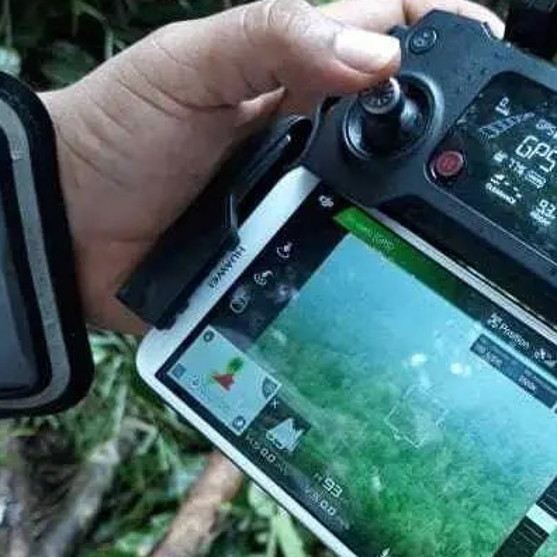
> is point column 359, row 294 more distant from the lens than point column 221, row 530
No
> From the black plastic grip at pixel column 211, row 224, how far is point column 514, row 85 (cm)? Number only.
9
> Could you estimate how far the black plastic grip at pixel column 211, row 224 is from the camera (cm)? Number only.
47
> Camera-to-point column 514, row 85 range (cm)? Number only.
45
